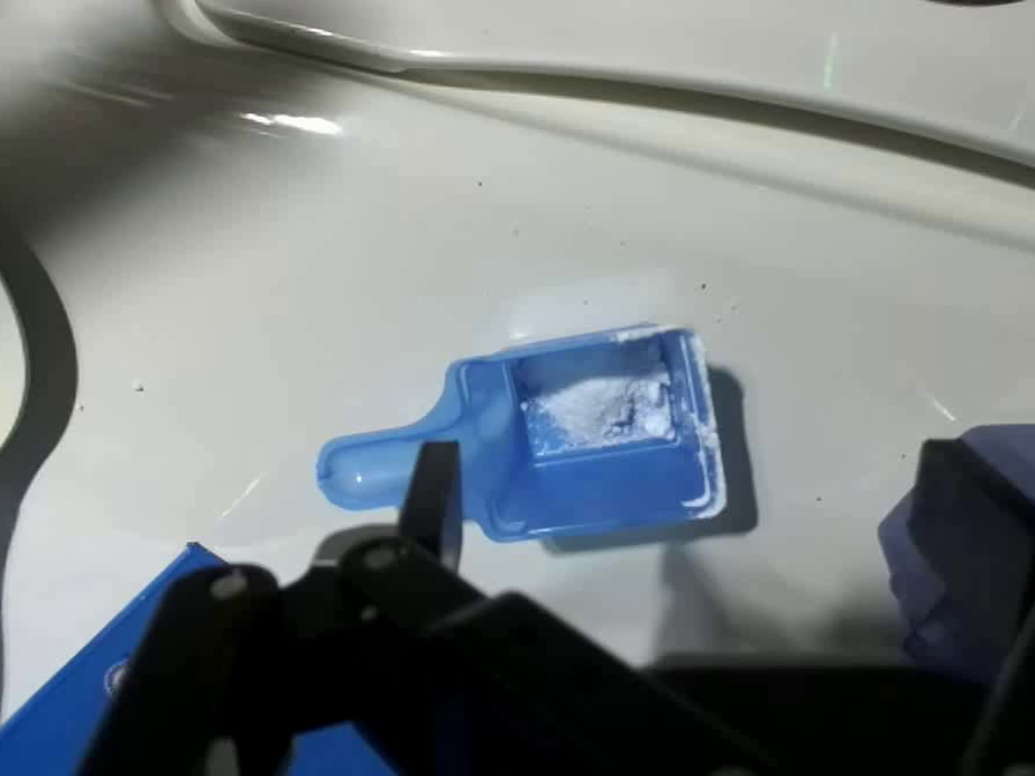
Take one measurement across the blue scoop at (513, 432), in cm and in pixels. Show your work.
Real size ≈ 6.2 cm
Edge pixels: (503, 351), (528, 537)
Size in the image = sqrt((528 - 503)^2 + (537 - 351)^2) = 188 px
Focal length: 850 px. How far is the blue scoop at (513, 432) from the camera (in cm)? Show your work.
Depth = focal length * real size / size in the image = 850 * 6.2 / 188 = 28.0 cm
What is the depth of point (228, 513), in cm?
32.9
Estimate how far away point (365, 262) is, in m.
0.30
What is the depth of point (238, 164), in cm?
29.7
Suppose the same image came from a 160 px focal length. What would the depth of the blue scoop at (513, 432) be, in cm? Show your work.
Depth = focal length * real size / size in the image = 160 * 6.2 / 188 = 5.3 cm
